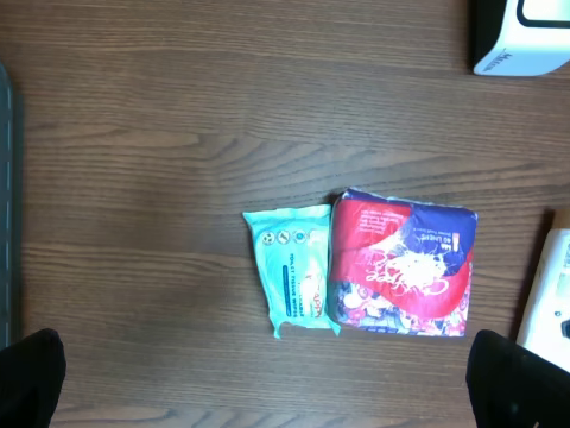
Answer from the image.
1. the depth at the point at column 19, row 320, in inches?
about 14.3 inches
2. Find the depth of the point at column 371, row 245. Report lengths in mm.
about 353 millimeters
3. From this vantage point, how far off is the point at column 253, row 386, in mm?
about 397 millimeters
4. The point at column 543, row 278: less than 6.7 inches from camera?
no
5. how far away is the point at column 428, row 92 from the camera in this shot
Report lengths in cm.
about 42.5 centimeters
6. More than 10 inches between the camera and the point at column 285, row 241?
yes
